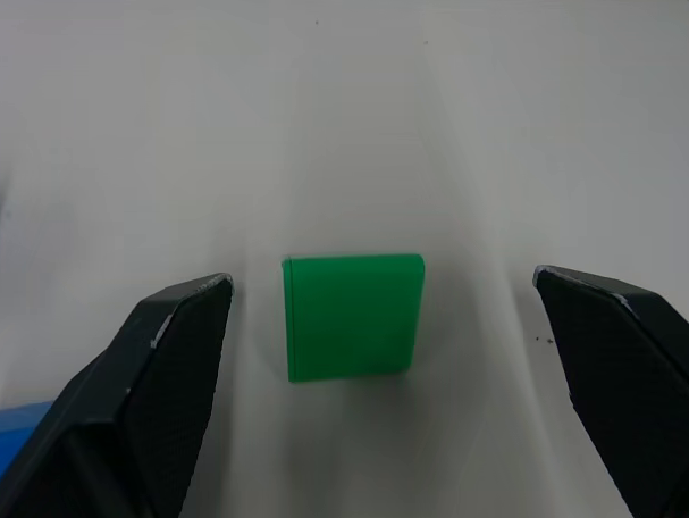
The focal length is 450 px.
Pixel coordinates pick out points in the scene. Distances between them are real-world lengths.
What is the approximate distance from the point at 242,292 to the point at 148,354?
59 mm

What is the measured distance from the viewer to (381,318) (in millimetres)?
102

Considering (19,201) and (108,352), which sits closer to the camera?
(108,352)

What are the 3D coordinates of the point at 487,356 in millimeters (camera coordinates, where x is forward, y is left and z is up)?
(119, -38, -26)

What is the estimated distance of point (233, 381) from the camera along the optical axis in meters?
0.108

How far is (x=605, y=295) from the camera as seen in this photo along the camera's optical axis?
0.075m

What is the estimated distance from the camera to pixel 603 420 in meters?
0.077

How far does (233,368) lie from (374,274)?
44 millimetres

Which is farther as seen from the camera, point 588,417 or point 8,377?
point 8,377

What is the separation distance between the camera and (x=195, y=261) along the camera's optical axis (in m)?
0.125

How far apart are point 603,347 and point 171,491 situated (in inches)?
2.93

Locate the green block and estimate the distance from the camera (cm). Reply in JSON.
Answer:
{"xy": [353, 315], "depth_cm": 10.0}

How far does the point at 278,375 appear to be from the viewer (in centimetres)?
11.0

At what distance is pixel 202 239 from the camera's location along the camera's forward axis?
0.425 ft

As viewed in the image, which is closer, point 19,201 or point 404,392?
point 404,392

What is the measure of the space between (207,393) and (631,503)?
73mm

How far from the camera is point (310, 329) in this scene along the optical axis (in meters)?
0.101

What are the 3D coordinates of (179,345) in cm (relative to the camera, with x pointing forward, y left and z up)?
(7.0, 2.6, -1.4)
